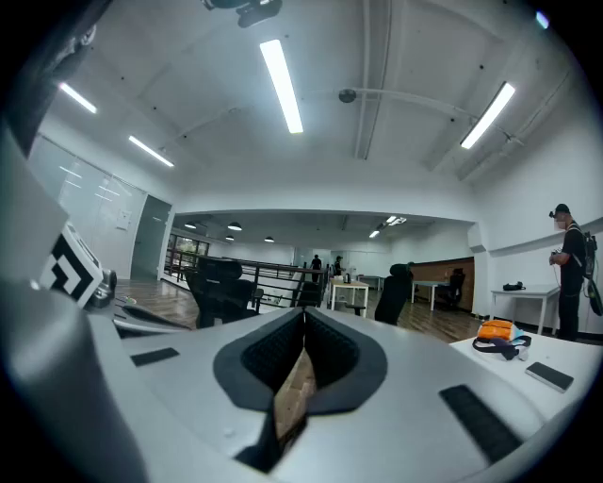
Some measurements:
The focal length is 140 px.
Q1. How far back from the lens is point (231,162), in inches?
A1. Maybe 138.9 in.

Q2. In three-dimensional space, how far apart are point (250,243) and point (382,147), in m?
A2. About 5.097 m, straight-line.

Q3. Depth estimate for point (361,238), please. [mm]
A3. 5110 mm or so.

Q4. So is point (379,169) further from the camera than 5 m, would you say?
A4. No.

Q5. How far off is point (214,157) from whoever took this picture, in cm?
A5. Estimated at 330.4 cm.

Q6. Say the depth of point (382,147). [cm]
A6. Approximately 249.8 cm.

